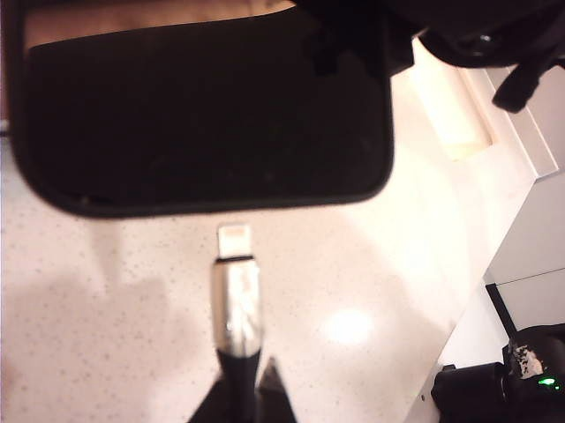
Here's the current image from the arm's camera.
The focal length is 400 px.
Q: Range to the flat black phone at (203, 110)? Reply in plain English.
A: 7.6 cm.
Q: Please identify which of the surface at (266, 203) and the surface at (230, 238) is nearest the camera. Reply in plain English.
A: The surface at (266, 203), by the look of it.
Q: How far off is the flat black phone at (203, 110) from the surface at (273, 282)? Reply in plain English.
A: Just about 14.4 cm.
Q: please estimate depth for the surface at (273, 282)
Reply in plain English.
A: Close to 20.9 cm.
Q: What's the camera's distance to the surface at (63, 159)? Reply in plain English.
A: Somewhere near 6.3 cm.
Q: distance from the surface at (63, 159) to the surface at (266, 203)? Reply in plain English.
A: Just about 3.6 cm.
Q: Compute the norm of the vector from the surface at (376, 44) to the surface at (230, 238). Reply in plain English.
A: It's about 6.1 cm.
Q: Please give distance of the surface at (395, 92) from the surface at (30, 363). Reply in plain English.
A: About 45.7 cm, straight-line.
